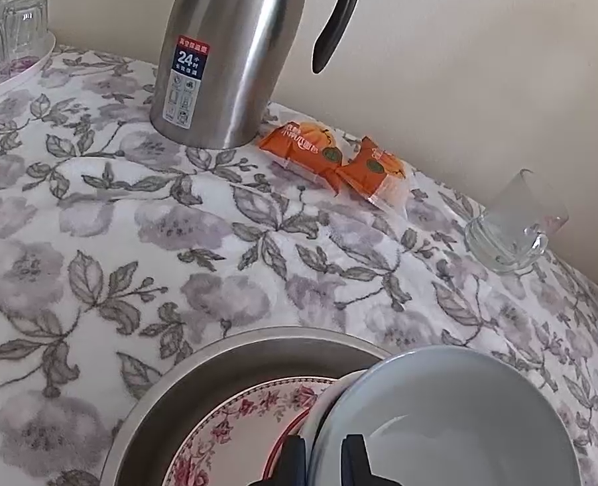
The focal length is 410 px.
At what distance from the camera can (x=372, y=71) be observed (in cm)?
49.9

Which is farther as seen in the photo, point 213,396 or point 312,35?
point 312,35

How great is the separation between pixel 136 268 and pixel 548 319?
468 millimetres

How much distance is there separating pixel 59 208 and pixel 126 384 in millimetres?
169

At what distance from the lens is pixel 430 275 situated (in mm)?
387

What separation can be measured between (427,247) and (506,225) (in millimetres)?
105

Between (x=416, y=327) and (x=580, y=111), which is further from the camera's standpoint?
(x=580, y=111)

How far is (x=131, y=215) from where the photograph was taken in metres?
0.32

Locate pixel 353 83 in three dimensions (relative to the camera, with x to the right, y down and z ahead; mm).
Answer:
(69, -218, 516)

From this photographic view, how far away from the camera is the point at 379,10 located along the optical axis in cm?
44.3

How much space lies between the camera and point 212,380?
7.85 inches

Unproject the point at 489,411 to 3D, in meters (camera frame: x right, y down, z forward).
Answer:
(0.076, 0.063, 0.137)

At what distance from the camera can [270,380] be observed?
21.1cm

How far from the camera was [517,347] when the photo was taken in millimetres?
381

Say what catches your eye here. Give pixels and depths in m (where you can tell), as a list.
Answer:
- round metal basin (161, 418): 0.175 m
- floral plate (221, 471): 0.184 m
- steel thermos jug (240, 32): 0.332 m
- pale blue bowl (453, 471): 0.132 m
- glass mug (512, 225)

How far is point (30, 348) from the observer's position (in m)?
0.22

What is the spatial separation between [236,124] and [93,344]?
0.853 ft

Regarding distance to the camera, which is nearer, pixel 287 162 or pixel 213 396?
pixel 213 396
